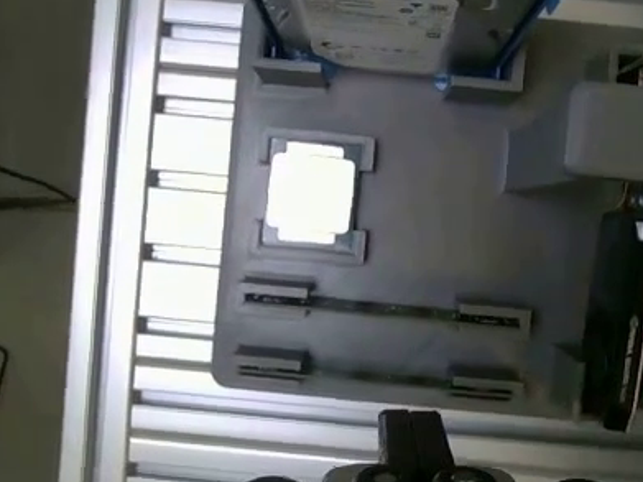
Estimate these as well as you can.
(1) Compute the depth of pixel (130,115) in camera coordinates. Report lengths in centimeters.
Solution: 35.4
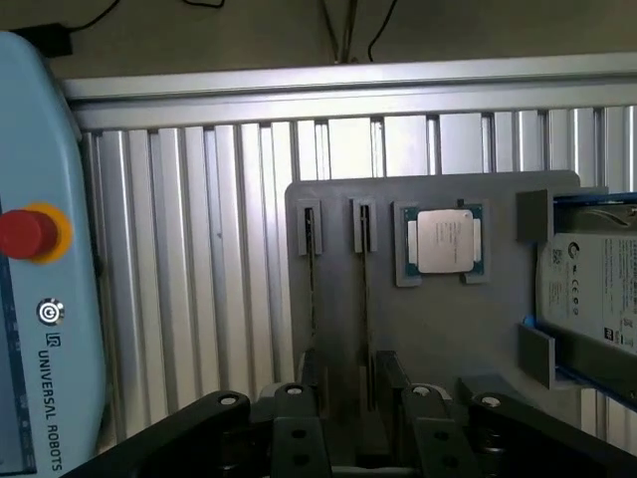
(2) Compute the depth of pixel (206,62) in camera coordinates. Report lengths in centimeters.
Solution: 109.1
